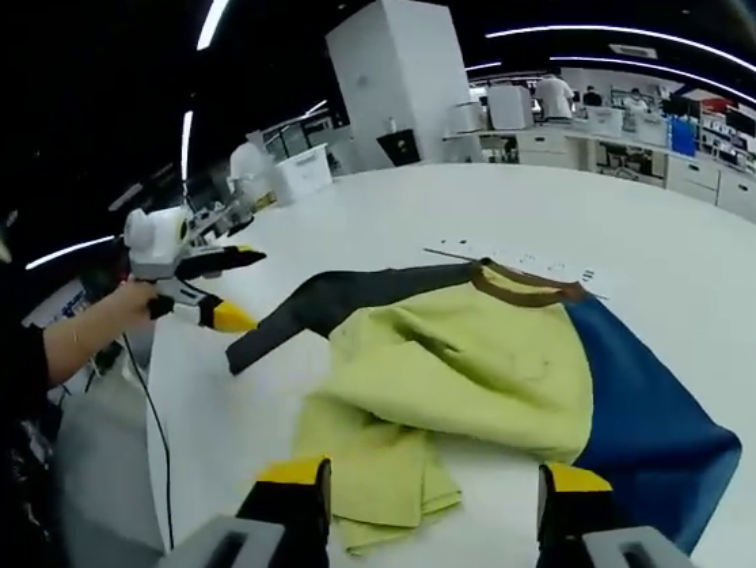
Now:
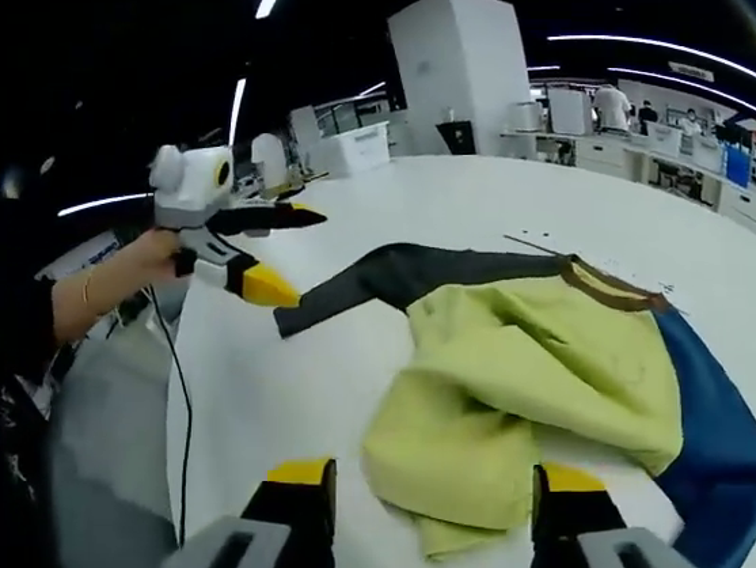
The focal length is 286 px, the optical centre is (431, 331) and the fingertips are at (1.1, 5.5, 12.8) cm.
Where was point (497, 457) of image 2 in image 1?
[397, 463]
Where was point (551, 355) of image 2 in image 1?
[446, 364]
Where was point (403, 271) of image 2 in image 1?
[328, 299]
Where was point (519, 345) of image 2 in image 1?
[415, 359]
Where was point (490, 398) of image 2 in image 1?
[383, 413]
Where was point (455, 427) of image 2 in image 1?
[357, 440]
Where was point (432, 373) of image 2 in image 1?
[331, 395]
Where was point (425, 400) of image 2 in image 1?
[330, 419]
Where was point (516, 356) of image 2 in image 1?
[410, 370]
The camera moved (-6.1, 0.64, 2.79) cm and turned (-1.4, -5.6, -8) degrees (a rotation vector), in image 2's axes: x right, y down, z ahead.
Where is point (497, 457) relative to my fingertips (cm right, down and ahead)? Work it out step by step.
Same point in image 1: (397, 463)
Lens distortion: too large to triangulate
Depth ~ 16.8 cm
Right of the camera ~ 4.2 cm
Down from the camera ~ 8.1 cm
From the fingertips = (right, down, depth) - fingertips = (4.2, 8.1, 16.8) - (1.1, 5.5, 12.8) = (3.1, 2.6, 4.0) cm
Is that point where the fingertips would close? no
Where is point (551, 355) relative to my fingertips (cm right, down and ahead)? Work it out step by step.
Same point in image 1: (446, 364)
Lens distortion: too large to triangulate
Depth ~ 20.7 cm
Right of the camera ~ 9.3 cm
Down from the camera ~ 1.9 cm
From the fingertips = (right, down, depth) - fingertips = (9.3, 1.9, 20.7) - (1.1, 5.5, 12.8) = (8.2, -3.6, 7.9) cm
Is that point where the fingertips would close? no
